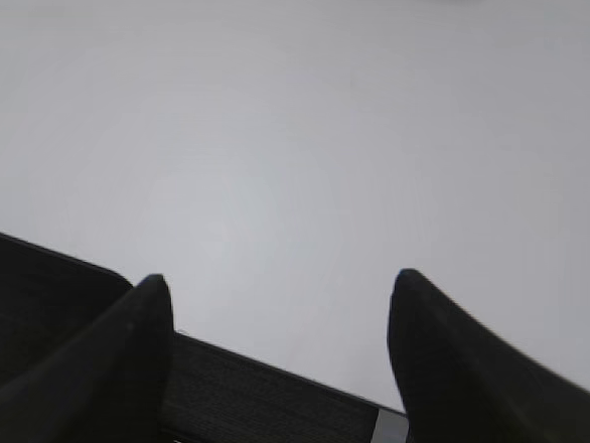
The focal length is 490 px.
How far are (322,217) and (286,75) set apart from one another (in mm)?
132

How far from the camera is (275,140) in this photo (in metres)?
0.376

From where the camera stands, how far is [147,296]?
0.104 m

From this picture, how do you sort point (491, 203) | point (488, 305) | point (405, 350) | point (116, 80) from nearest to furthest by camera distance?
point (405, 350) → point (488, 305) → point (491, 203) → point (116, 80)

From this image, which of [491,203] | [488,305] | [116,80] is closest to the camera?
[488,305]

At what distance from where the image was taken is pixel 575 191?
1.181 feet

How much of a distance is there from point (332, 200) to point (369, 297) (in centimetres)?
7.4

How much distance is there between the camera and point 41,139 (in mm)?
375

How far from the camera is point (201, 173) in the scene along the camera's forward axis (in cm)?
36.4

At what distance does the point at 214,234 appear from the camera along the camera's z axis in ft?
1.131

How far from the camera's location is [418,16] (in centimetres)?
43.0

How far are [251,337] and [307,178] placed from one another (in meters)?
0.121

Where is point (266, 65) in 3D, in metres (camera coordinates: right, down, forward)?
(-0.024, -0.129, 0.406)

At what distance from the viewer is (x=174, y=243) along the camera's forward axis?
0.342 meters

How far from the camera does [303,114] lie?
0.387 metres

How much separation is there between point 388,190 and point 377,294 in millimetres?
78

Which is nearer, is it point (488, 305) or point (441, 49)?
point (488, 305)

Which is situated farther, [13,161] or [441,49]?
[441,49]

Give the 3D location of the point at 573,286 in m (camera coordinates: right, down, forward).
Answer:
(0.183, 0.043, 0.332)

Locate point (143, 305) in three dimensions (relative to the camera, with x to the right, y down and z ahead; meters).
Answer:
(-0.031, 0.017, 0.100)

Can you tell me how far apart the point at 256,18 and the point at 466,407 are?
1.343 feet

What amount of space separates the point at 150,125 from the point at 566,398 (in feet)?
1.176

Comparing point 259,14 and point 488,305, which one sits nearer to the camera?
point 488,305
